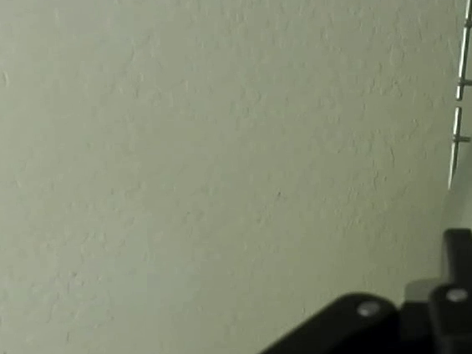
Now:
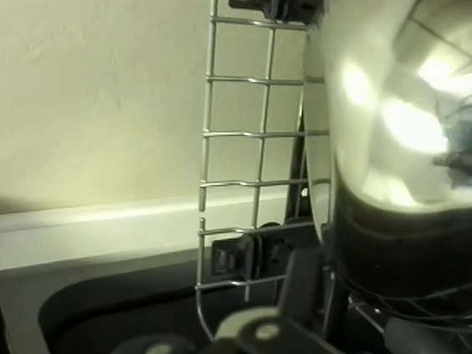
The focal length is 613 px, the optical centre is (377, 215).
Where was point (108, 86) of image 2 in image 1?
out of view
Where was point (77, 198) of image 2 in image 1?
out of view
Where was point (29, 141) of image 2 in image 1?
out of view
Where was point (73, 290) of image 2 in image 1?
out of view
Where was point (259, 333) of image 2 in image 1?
on the gripper
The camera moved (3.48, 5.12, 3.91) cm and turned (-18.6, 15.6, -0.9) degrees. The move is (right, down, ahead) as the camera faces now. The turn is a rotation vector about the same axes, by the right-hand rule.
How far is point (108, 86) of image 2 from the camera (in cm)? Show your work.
Match in image 1: out of view, so can't triangulate
Estimated depth ≈ 50.5 cm
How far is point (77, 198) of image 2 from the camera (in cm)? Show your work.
Match in image 1: out of view, so can't triangulate
Estimated depth ≈ 52.7 cm
